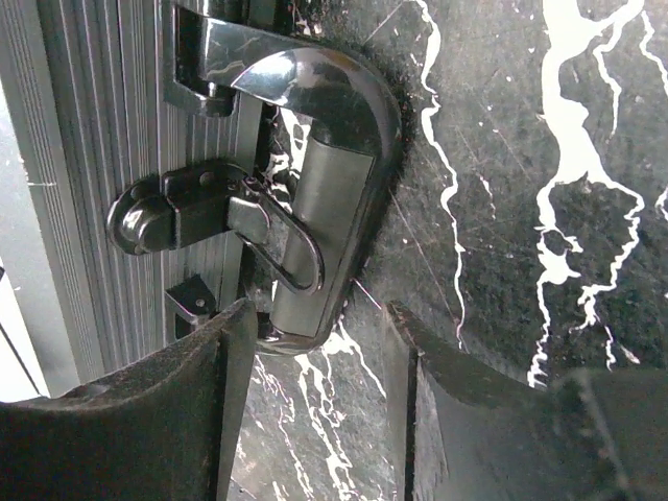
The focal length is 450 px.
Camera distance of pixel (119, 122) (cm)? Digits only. 13.0
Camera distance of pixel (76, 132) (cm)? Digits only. 12.3
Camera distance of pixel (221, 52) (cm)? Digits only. 11.9
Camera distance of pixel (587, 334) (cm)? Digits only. 12.1
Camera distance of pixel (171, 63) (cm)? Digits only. 12.5
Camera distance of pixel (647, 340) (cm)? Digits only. 11.0
